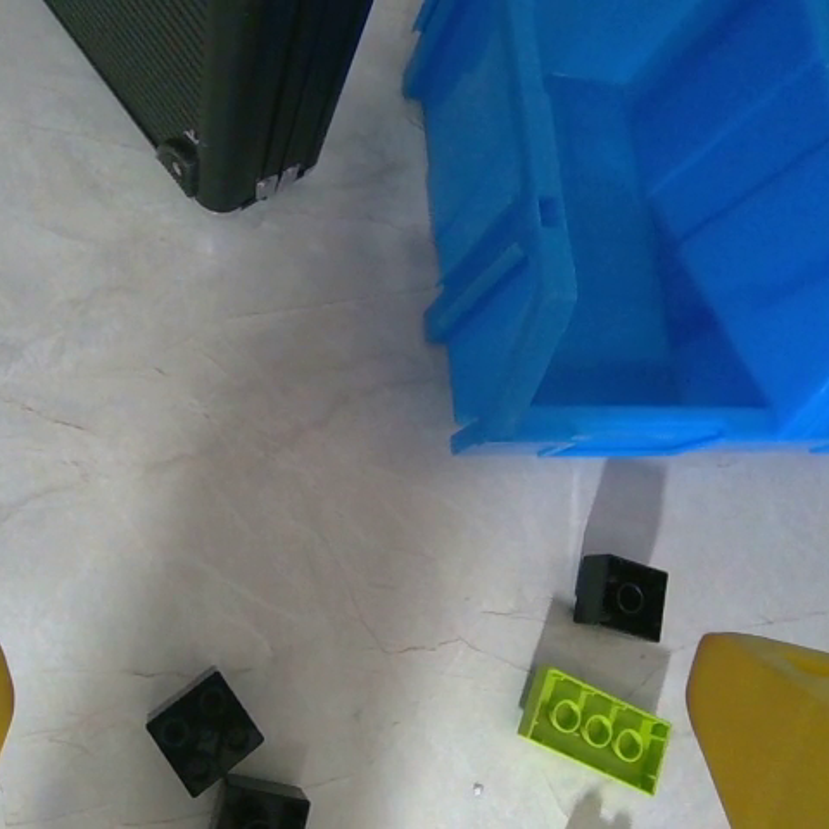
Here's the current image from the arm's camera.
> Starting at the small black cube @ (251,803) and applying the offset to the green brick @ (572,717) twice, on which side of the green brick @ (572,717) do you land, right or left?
right
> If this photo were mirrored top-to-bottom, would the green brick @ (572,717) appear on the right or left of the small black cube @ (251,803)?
right
